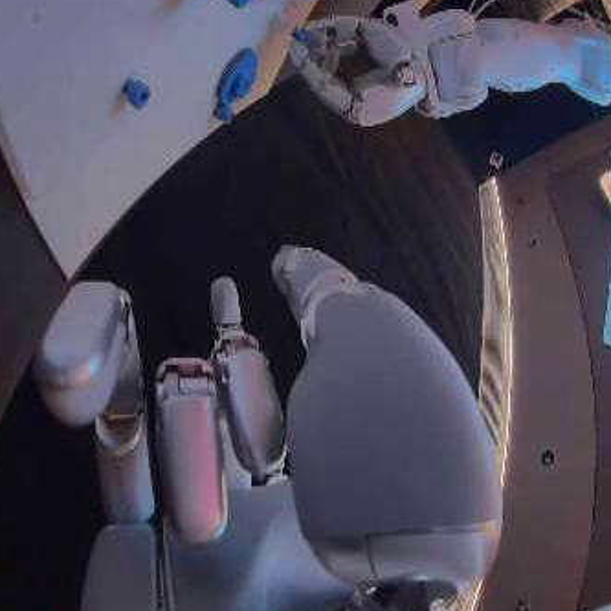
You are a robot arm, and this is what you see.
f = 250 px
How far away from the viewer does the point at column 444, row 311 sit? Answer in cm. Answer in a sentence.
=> The range from the camera to the point at column 444, row 311 is 138.8 cm.
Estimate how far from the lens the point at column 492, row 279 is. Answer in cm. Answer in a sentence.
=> Looking through the camera, the point at column 492, row 279 is about 206.7 cm away.
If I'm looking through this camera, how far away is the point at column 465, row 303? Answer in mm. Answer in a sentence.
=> The range from the camera to the point at column 465, row 303 is 1641 mm.
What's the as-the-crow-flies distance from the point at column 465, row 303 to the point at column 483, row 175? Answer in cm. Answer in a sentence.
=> The Euclidean distance from the point at column 465, row 303 to the point at column 483, row 175 measures 182.7 cm.
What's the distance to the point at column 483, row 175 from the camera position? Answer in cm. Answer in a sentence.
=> The camera is separated from the point at column 483, row 175 by 248.0 cm.
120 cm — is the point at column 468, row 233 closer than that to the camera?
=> No.
